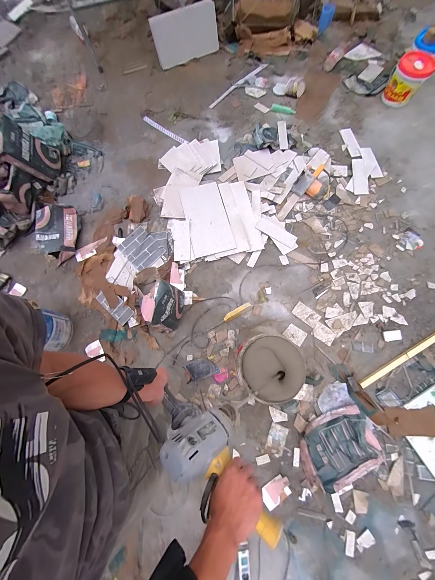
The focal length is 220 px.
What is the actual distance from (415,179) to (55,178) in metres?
2.810

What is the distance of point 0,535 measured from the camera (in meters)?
0.154

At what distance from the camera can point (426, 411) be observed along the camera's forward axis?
122.5 cm

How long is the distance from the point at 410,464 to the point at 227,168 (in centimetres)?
226.1

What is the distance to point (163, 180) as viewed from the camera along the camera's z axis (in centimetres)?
177.7

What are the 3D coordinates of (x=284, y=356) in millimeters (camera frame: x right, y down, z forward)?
(323, 324, 1048)

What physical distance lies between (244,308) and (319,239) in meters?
0.759

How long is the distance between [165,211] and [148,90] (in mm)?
1317

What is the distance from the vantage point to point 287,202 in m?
1.621

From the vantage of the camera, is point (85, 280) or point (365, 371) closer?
point (365, 371)

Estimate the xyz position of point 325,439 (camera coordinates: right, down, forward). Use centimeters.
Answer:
(60.8, 84.5, 122.0)

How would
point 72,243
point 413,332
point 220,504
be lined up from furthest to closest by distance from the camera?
point 72,243 → point 413,332 → point 220,504

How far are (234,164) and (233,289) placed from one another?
3.379 feet

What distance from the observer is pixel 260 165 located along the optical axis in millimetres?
1698

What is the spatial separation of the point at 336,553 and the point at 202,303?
1507mm

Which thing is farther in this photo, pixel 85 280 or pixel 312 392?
pixel 85 280

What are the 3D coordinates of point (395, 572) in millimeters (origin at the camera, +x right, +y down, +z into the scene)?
(896, 1426, 1089)

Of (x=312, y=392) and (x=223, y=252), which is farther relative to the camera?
(x=223, y=252)

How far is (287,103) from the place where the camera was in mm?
1858

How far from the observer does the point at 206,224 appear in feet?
5.170

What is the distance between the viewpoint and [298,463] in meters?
1.200

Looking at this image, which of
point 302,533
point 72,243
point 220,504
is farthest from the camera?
point 72,243

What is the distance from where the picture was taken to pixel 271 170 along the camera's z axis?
168.3 centimetres
